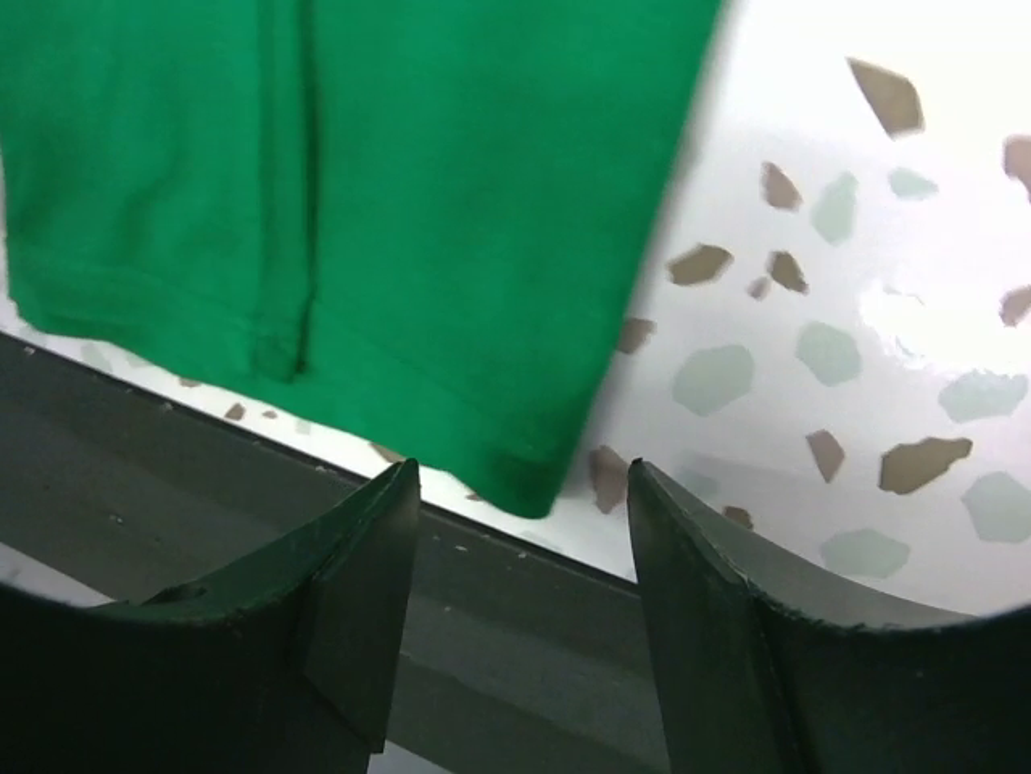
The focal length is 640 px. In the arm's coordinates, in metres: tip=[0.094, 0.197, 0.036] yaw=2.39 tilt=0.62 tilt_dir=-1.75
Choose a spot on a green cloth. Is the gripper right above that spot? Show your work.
Green cloth: pixel (366, 216)
Spot straight below the gripper: (548, 443)
Gap right in the image ≈ -0.053 m
Gap up in the image ≈ 0.055 m
Image right, in the arm's axes = (cos(yaw), sin(yaw)) = (cos(2.39), sin(2.39)) = (-0.731, 0.683)
Image up, in the arm's axes = (-sin(yaw), cos(yaw)) = (-0.683, -0.731)
Move = gap right * image right + gap up * image up = -0.053 * (-0.731, 0.683) + 0.055 * (-0.683, -0.731) = (0.001, -0.076) m
Goal = tip + move = (0.094, 0.197) + (0.001, -0.076) = (0.095, 0.121) m
Length of the move = sqrt(0.001^2 + (-0.076)^2) = 0.076 m
Lined up (within 0.02 m)? 0.076 >= 0.02, so no
